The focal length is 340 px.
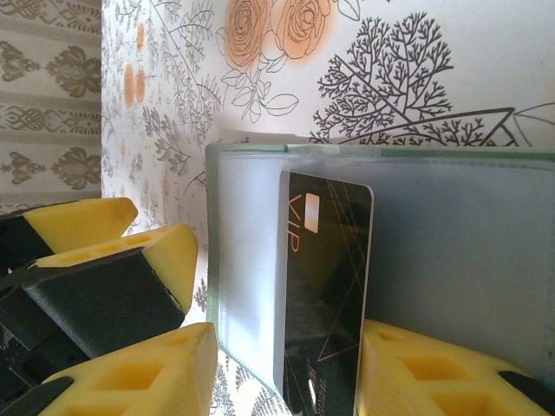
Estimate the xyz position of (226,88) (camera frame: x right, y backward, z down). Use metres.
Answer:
(-0.026, -0.168, -0.059)

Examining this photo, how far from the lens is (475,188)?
7.5cm

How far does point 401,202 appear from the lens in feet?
0.287

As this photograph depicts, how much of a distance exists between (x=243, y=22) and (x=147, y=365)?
14.3 cm

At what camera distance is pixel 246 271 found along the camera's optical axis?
0.148 m

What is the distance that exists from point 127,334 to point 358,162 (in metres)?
0.105

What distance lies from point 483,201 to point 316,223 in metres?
0.042

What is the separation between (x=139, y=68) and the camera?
11.39 inches

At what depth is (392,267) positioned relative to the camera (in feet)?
0.296

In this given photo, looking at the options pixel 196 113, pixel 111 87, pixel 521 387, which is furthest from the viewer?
pixel 111 87

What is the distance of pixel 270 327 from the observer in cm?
14.0

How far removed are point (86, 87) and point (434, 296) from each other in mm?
551

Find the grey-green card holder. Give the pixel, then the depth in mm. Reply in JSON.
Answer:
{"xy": [468, 234], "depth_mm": 76}

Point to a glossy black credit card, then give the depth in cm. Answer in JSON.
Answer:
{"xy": [326, 277], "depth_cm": 9.6}

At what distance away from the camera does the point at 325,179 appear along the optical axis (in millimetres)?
95

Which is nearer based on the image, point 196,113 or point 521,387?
point 521,387

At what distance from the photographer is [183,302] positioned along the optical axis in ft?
0.467

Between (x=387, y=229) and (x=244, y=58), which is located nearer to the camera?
(x=387, y=229)

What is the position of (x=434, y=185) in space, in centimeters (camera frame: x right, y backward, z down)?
(3.7, -8.1, -0.5)
